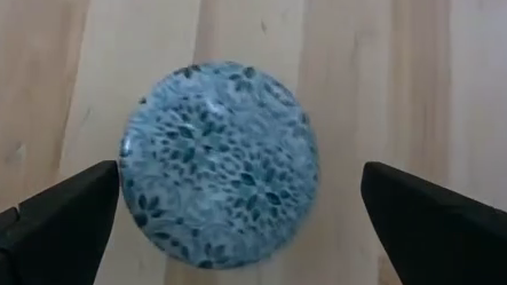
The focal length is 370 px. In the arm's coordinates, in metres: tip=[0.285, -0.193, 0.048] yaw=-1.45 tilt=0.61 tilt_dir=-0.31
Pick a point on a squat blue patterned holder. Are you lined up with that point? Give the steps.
Squat blue patterned holder: at (218, 165)
Going straight down, the gripper lands at: (243, 176)
Offset right in the image ≈ -0.010 m
Offset up in the image ≈ 0.002 m
Image right, in the arm's axes = (cos(yaw), sin(yaw)) = (cos(-1.45), sin(-1.45)) = (0.121, -0.993)
Image up, in the arm's axes = (-sin(yaw), cos(yaw)) = (0.993, 0.121)
Move = offset right × image right + offset up × image up = -0.010 × (0.121, -0.993) + 0.002 × (0.993, 0.121) = (0.001, 0.010) m
Target = tip + move = (0.285, -0.193) + (0.001, 0.010) = (0.286, -0.183) m
Length of the move = √(0.001² + 0.010²) = 0.010 m
Lined up (within 0.02 m)? 0.010 < 0.02, so yes
